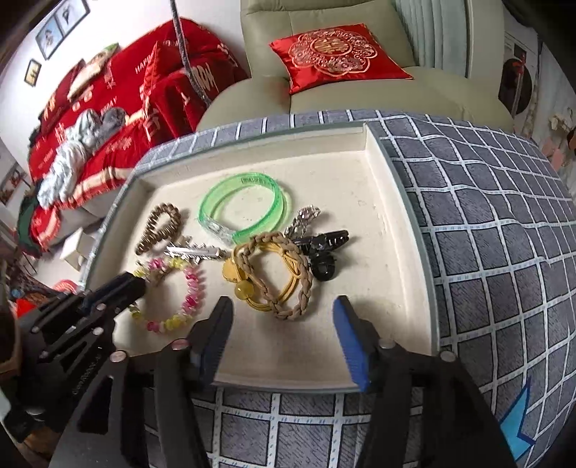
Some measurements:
The z-distance from the camera to the point at [217, 222] is 192 millimetres.
The depth of the point at [264, 162] exceeds that of the point at [207, 421] by 111 millimetres.
Between the point at [247, 280] and the point at [169, 99], the one more in the foreground is the point at [247, 280].
